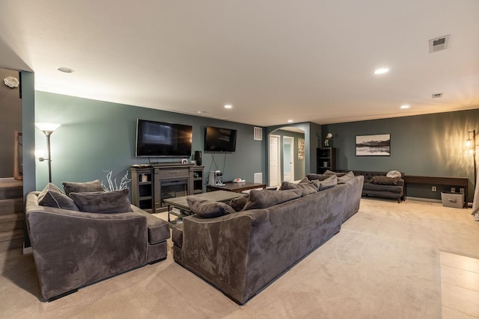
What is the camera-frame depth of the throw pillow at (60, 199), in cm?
203.5
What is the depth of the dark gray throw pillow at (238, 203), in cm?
219.1
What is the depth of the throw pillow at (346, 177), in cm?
412.5
